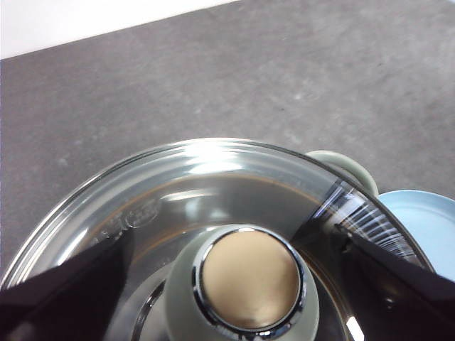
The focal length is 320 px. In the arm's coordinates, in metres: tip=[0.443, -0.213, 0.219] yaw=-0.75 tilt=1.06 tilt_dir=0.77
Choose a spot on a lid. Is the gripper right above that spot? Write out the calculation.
Lid: at (171, 192)
Going straight down, the gripper lands at: (231, 243)
Gap right in the picture ~ -0.037 m
Gap up in the picture ~ 0.066 m
Picture right, in the arm's axes = (cos(yaw), sin(yaw)) = (cos(-0.75), sin(-0.75)) = (0.732, -0.682)
Picture up, in the arm's axes = (-sin(yaw), cos(yaw)) = (0.682, 0.732)
Move = gap right * picture right + gap up * picture up = -0.037 * (0.732, -0.682) + 0.066 * (0.682, 0.732) = (0.018, 0.074) m
New position = tip + move = (0.443, -0.213) + (0.018, 0.074) = (0.461, -0.139) m
Length of the move = sqrt(0.018**2 + 0.074**2) = 0.076 m
Lined up (within 0.02 m)? 0.076 >= 0.02, so no
